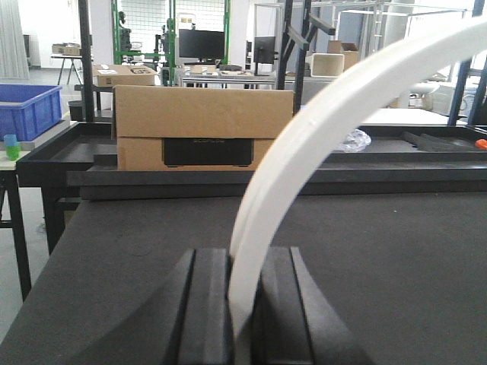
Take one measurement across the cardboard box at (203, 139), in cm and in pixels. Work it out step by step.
Real size ≈ 21.1 cm
Opposite edges: (203, 88), (203, 169)
Size in pixels = 169 − 88 = 81 px
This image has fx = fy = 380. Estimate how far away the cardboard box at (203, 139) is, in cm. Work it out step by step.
Distance from the camera = focal length × real size ÷ size in pixels = 380 × 21.1 ÷ 81 = 99.0 cm
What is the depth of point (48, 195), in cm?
136.2
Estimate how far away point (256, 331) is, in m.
0.080
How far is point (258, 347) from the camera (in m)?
0.076
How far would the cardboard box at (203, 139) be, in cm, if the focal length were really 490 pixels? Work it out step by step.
Distance from the camera = focal length × real size ÷ size in pixels = 490 × 21.1 ÷ 81 = 127.6 cm
